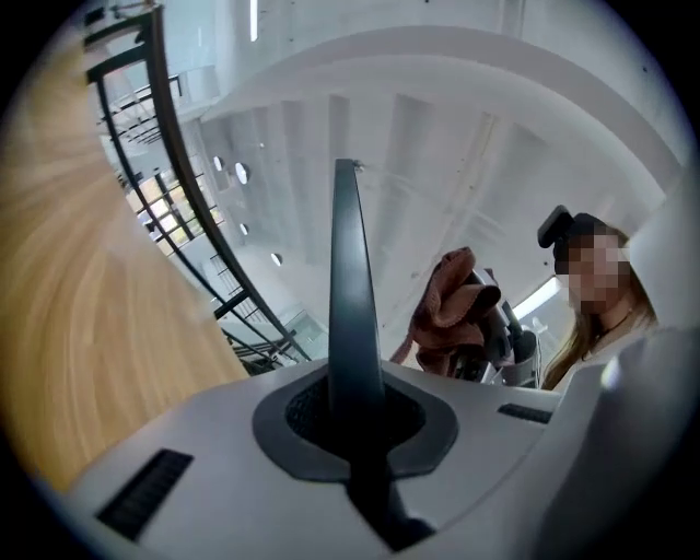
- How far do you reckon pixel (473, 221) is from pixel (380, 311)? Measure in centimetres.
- 393.2 centimetres.
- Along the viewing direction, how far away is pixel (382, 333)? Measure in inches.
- 237.5 inches.
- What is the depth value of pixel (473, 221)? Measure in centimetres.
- 206.6 centimetres.
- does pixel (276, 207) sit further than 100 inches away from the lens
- Yes.
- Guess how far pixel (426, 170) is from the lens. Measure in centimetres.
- 214.0 centimetres.
